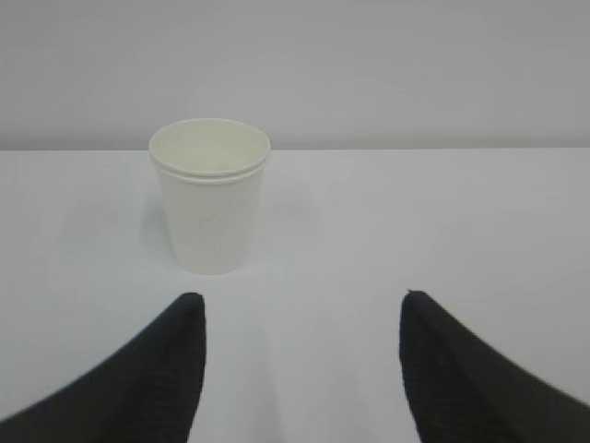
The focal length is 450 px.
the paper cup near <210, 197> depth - 26.2 cm.
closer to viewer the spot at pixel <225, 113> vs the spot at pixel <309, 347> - The spot at pixel <309, 347>.
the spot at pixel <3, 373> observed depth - 23.0 cm.
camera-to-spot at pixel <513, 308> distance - 30.1 cm.
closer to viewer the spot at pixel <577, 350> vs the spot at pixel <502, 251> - The spot at pixel <577, 350>.
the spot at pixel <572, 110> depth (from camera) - 52.0 cm.
